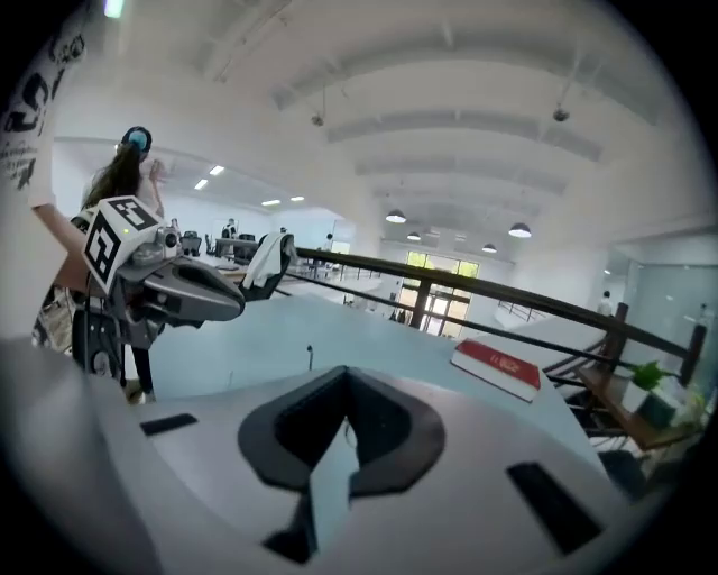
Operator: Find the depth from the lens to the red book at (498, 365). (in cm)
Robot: Estimated at 38.7 centimetres.
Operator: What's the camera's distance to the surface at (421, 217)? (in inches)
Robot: I'd estimate 239.0 inches.
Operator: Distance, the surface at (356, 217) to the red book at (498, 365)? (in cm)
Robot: The distance is about 538.1 centimetres.
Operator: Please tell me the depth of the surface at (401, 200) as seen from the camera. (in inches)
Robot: Maybe 225.7 inches.
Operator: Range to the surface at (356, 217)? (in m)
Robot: I'd say 5.181 metres.
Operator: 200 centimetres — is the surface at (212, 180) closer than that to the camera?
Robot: no
